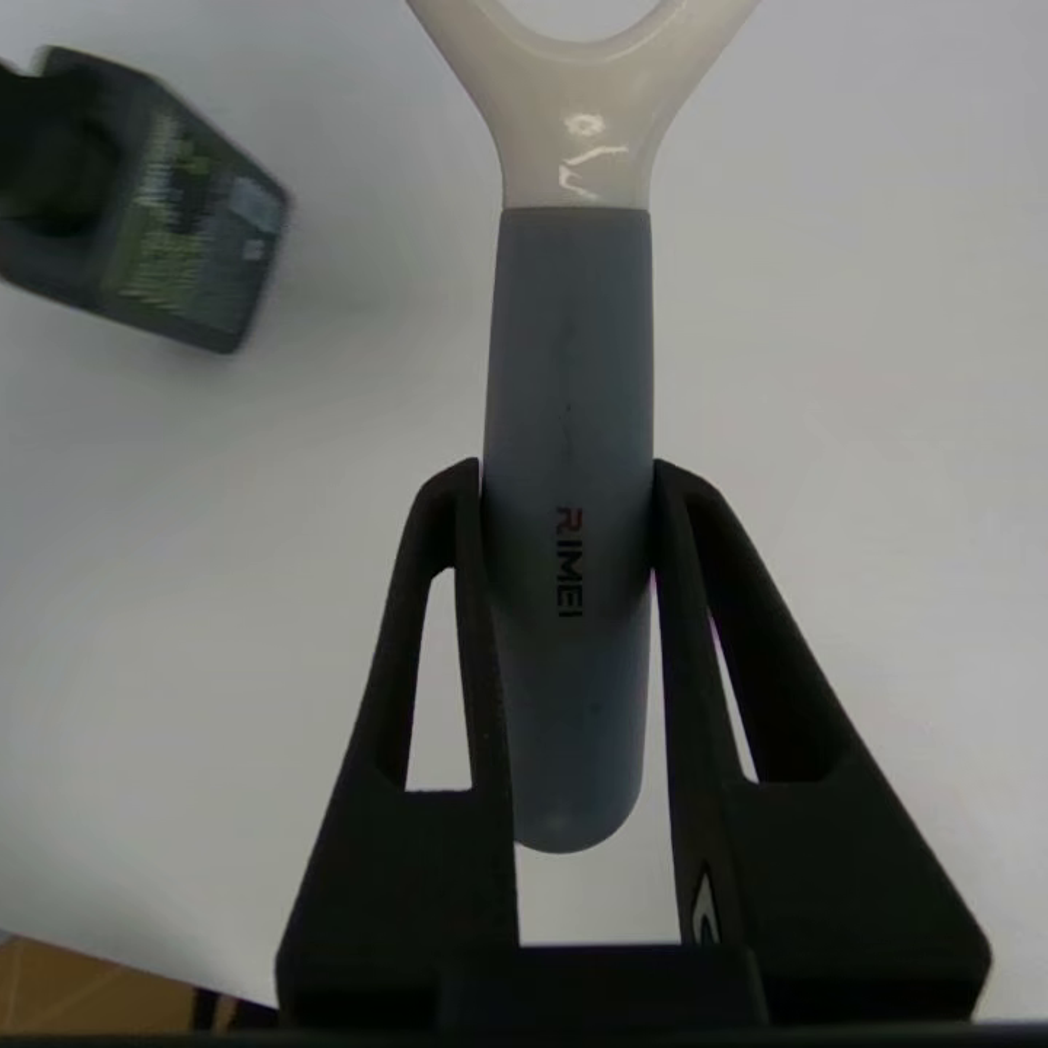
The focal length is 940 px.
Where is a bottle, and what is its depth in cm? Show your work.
Pixel: (136, 208)
Edges: (55, 299), (133, 70)
Size in pixels = √((133 − 55)² + (299 − 70)²) = 242 px
Real size ≈ 6.0 cm
Distance from the camera = focal length × real size ÷ size in pixels = 940 × 6.0 ÷ 242 = 23.3 cm
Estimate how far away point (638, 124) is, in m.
0.110
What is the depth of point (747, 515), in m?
0.325
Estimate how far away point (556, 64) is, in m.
0.108
